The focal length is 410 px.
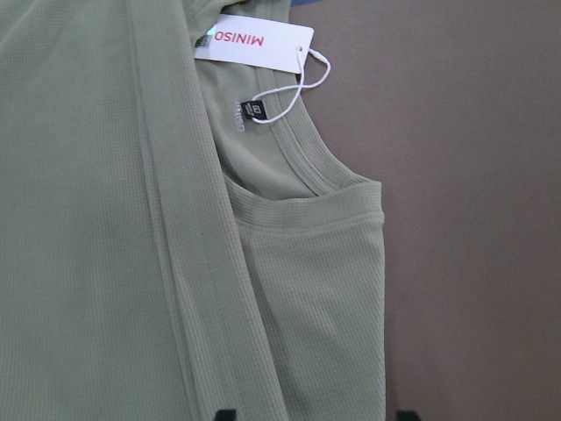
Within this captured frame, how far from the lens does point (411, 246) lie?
0.768 ft

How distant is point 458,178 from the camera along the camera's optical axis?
0.247m

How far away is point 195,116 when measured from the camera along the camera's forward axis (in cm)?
26.8

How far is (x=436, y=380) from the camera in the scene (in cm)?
20.9

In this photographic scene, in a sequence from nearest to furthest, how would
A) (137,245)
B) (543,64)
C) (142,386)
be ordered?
(142,386) < (137,245) < (543,64)

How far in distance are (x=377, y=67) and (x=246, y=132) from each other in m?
0.101

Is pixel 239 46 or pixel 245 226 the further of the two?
pixel 239 46

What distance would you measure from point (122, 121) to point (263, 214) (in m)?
0.117

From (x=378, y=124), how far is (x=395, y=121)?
1.2 centimetres

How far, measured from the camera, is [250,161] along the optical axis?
0.256 metres

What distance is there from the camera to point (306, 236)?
0.237m

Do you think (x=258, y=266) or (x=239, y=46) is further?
(x=239, y=46)

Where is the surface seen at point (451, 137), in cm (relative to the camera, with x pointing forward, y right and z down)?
(25.7, 10.8, -4.6)

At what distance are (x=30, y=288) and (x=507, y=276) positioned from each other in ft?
0.897

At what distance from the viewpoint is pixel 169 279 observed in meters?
0.234

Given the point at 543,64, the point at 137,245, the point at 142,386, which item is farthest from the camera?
the point at 543,64

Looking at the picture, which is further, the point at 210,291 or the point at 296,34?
the point at 296,34

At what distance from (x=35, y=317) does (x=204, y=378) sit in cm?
10.5

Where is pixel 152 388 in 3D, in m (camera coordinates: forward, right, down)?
(0.215, -0.069, 0.095)

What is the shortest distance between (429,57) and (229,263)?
195 millimetres

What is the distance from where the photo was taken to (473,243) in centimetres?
23.3

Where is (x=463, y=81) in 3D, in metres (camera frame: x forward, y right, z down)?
(0.270, 0.121, -0.085)

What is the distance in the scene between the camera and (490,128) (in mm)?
257
